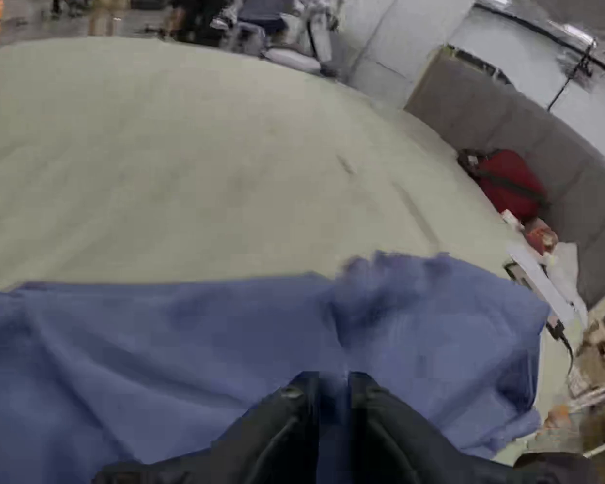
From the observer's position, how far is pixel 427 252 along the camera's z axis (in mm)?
304

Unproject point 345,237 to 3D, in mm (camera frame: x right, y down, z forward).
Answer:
(41, -4, 262)

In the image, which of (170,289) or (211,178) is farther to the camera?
(211,178)

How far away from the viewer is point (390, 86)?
254.2cm

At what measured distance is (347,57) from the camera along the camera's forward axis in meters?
3.025

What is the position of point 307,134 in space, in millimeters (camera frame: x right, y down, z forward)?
(5, -171, 419)

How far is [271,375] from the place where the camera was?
0.130 m

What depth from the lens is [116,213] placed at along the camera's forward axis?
0.586ft

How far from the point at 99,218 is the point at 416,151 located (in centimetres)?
66.6

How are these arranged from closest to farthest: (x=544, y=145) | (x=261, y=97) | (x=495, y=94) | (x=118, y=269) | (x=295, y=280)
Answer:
1. (x=118, y=269)
2. (x=295, y=280)
3. (x=261, y=97)
4. (x=544, y=145)
5. (x=495, y=94)

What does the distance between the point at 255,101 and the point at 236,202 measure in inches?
11.82

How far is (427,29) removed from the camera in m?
2.029

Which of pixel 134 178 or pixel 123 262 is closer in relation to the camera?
pixel 123 262

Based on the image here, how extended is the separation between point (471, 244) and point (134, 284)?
435 mm

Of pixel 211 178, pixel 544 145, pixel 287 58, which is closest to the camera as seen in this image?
pixel 211 178

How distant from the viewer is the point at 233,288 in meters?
0.171

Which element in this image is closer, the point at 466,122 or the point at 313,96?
the point at 313,96

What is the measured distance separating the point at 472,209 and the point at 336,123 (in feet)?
1.104

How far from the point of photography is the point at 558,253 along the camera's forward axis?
1.717 ft

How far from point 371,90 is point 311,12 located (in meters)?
1.198

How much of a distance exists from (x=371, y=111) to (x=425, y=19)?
2464mm

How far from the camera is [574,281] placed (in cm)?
49.6

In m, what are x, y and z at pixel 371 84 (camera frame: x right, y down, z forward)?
(0.735, -1.812, 2.755)
